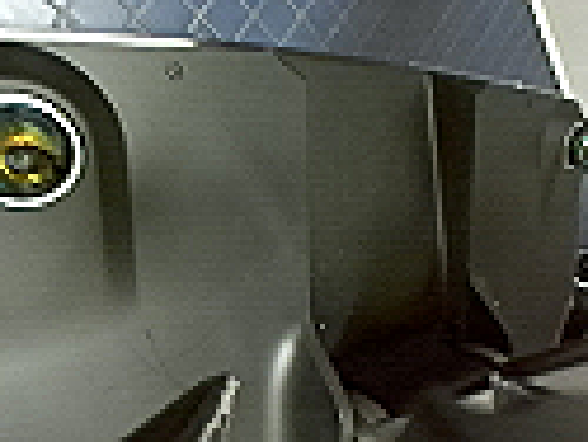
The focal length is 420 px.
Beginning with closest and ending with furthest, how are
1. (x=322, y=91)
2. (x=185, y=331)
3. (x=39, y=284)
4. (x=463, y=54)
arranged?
(x=39, y=284)
(x=185, y=331)
(x=322, y=91)
(x=463, y=54)

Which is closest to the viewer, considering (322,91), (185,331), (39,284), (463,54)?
(39,284)

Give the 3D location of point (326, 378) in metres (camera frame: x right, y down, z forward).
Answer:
(0.023, 0.110, 0.291)

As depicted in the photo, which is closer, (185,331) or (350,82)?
(185,331)

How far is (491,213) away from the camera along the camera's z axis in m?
0.422

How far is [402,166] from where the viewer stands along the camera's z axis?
402mm

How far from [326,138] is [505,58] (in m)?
0.653

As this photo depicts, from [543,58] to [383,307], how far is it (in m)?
0.793

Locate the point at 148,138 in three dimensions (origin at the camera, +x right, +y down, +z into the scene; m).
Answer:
(-0.081, -0.046, 0.235)

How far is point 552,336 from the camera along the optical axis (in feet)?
1.695

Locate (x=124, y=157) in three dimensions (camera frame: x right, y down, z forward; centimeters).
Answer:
(-9.2, -3.4, 22.8)

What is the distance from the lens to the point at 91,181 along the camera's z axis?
0.710ft

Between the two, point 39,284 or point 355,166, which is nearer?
point 39,284

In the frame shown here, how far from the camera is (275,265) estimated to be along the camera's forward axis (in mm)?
290

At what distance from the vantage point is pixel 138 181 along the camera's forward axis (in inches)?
9.19

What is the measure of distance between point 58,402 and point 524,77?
3.182 feet

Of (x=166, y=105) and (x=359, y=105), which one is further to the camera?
(x=359, y=105)

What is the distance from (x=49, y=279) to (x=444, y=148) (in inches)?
14.07

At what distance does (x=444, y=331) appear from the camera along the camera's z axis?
0.419 meters

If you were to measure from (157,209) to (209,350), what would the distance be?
97 mm

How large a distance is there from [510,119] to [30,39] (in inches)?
16.09

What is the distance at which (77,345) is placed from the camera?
0.739 feet

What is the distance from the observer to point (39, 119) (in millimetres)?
189
